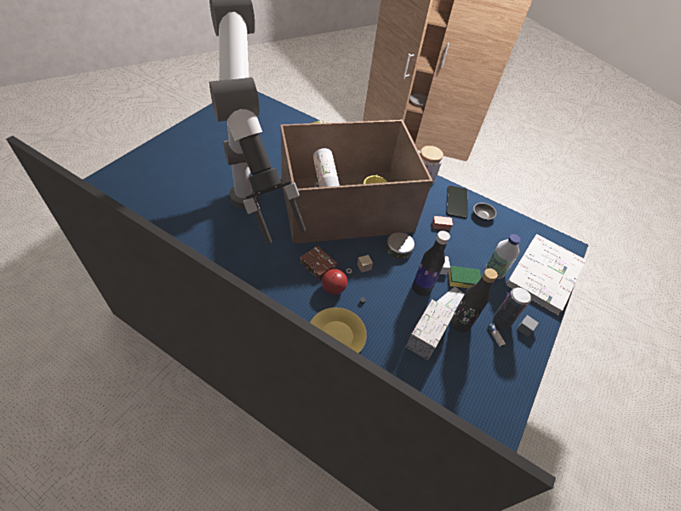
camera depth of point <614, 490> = 1.60 m
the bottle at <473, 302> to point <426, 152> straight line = 0.62 m
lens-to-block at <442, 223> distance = 1.40 m
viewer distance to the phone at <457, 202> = 1.49 m
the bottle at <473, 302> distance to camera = 1.07 m
